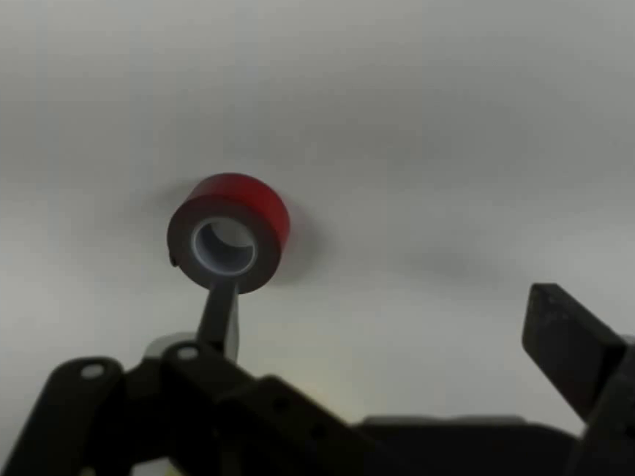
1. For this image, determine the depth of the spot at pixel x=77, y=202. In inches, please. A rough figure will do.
10 inches, roughly.
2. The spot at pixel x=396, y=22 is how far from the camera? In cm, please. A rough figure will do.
20 centimetres or so.
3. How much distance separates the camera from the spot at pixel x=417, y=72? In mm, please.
Roughly 215 millimetres from the viewpoint.
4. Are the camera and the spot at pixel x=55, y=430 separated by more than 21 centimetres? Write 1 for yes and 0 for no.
0
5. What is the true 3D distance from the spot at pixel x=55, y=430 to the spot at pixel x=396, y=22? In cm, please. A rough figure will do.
They're about 18 centimetres apart.
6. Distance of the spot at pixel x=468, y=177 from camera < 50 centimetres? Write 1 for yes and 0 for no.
1
